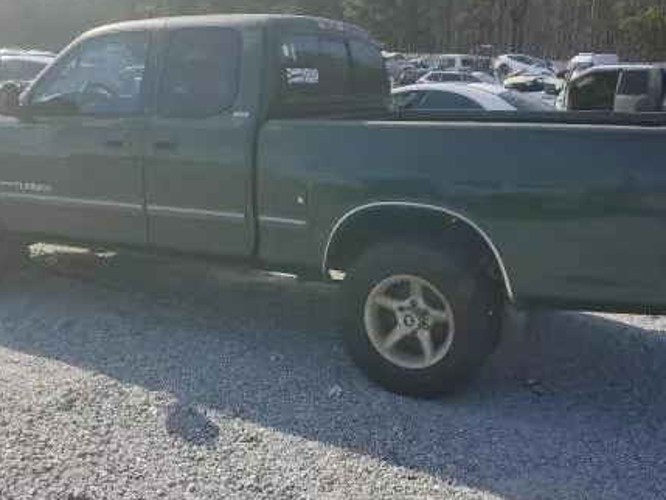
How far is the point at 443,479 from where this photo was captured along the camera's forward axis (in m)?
3.68

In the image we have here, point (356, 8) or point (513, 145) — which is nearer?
point (513, 145)

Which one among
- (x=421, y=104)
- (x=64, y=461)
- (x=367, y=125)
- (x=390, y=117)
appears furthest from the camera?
(x=421, y=104)

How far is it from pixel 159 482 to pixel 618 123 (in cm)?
351

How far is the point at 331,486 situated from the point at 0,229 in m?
3.54

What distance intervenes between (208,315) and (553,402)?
99.7 inches

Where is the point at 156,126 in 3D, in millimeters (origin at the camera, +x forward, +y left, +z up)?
(5091, 1130, 789)

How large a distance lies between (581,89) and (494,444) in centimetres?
1360

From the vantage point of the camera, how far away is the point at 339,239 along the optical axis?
4.67 meters

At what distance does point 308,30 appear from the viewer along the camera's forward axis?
17.3 feet

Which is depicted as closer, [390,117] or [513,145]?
[513,145]

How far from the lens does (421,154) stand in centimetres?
423

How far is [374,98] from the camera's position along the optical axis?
6031 mm

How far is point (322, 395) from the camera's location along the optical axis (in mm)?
4541

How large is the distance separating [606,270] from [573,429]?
0.88m

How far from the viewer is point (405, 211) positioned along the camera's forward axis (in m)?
4.42

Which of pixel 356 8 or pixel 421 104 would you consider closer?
pixel 421 104

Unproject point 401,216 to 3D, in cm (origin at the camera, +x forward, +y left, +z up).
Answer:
(452, -38, 19)

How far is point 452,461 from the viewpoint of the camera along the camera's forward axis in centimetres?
383

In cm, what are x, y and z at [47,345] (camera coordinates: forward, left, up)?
(518, 185, -62)

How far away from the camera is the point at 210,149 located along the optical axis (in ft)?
16.0

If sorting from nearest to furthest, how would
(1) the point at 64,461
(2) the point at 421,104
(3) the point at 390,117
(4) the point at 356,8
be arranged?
(1) the point at 64,461, (3) the point at 390,117, (2) the point at 421,104, (4) the point at 356,8

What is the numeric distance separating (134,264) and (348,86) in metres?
2.69
